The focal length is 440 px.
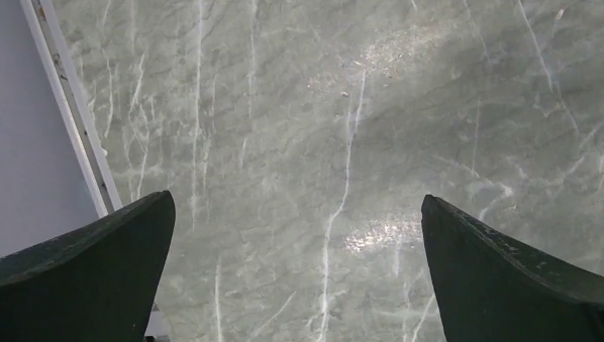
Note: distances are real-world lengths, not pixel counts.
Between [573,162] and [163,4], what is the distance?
256 mm

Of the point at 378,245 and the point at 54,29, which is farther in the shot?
the point at 54,29

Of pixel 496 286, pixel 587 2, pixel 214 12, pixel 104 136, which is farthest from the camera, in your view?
pixel 104 136

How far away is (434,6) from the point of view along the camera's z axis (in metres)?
0.223

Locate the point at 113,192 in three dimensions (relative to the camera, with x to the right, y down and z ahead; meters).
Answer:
(-0.142, 0.016, 0.332)

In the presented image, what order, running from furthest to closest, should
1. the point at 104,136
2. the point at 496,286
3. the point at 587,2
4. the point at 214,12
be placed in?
the point at 104,136 → the point at 214,12 → the point at 587,2 → the point at 496,286

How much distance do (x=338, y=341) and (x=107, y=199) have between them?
203 mm

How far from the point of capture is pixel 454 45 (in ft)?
0.736

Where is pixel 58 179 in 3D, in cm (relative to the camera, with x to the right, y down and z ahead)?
(-19.5, 0.6, 35.3)

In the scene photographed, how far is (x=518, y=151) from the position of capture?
0.744 ft

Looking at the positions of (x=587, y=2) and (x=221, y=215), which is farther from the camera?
(x=221, y=215)

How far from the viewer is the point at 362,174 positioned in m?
0.260

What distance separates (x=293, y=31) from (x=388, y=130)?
8.0 centimetres

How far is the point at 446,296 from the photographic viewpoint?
0.120 metres

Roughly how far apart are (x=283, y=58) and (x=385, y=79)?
0.062 m

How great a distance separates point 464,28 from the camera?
22.1 centimetres

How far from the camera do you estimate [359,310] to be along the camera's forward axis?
11.15 inches

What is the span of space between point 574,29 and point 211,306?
11.26 inches

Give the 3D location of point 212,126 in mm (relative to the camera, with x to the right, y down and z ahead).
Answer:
(-58, -29, 285)

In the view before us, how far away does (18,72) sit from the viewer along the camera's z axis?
339 millimetres

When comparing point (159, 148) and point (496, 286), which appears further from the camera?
point (159, 148)

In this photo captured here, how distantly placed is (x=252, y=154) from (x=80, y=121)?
15.0 centimetres

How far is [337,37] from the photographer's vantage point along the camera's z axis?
0.244 meters
